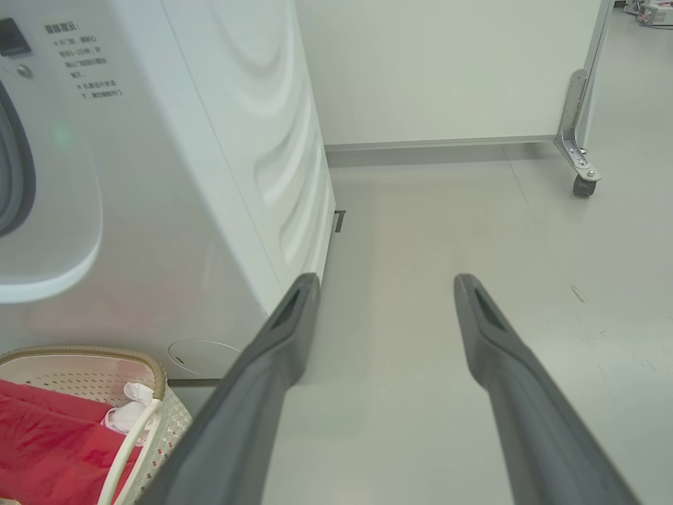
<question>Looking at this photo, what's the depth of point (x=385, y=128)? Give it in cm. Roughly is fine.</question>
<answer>86 cm</answer>
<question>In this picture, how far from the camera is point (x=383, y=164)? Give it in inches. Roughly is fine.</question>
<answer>38 in</answer>
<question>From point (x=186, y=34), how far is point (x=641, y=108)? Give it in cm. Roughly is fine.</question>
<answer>140 cm</answer>
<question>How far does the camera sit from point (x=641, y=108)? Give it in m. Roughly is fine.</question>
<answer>1.02 m</answer>
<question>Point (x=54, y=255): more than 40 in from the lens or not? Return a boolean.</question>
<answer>False</answer>
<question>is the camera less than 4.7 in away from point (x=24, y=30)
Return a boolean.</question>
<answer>False</answer>
